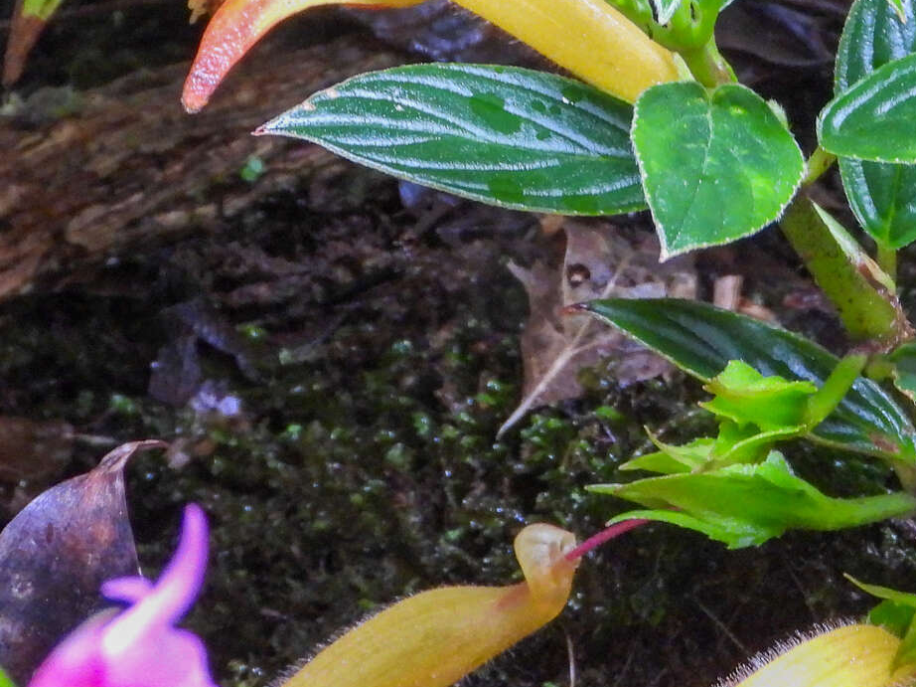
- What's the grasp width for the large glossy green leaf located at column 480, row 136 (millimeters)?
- About 13 mm.
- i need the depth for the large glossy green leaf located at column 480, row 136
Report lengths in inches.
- About 9.2 in.
